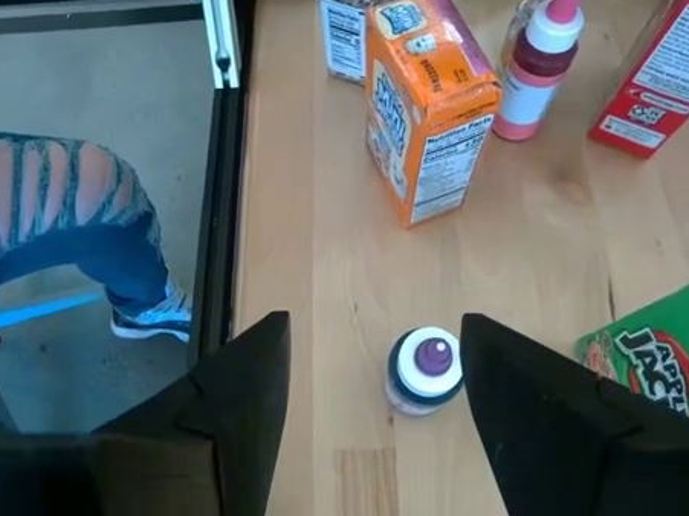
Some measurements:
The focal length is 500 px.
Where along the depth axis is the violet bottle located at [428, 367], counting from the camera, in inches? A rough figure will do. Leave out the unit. 8
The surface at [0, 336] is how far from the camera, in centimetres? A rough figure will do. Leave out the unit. 114
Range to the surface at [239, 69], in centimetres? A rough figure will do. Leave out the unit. 38
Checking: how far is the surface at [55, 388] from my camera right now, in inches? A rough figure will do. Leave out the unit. 43
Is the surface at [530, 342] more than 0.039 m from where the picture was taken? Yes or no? yes
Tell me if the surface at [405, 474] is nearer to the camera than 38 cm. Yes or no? yes
